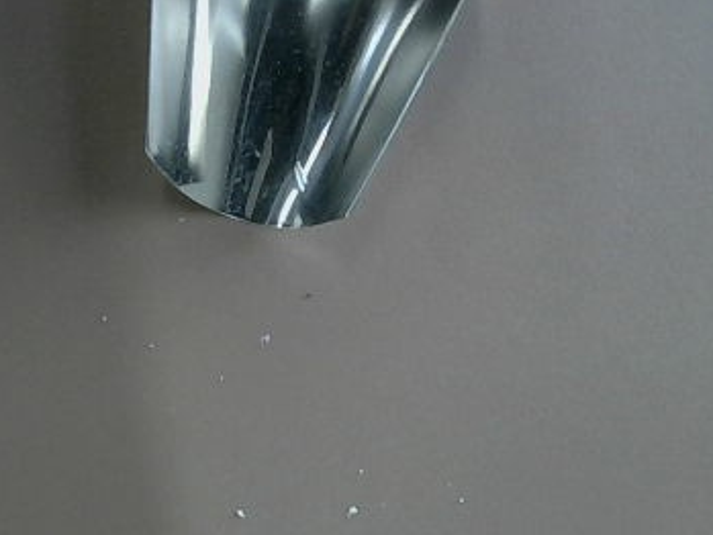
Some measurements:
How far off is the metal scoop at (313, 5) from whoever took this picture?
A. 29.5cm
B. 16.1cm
A.
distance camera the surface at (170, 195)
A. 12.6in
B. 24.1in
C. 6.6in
A.
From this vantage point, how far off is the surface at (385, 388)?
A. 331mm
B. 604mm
A.
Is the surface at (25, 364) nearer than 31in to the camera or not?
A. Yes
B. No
A.
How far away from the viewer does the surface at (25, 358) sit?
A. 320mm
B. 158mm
A.
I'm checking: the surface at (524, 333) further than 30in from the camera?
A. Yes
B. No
B.
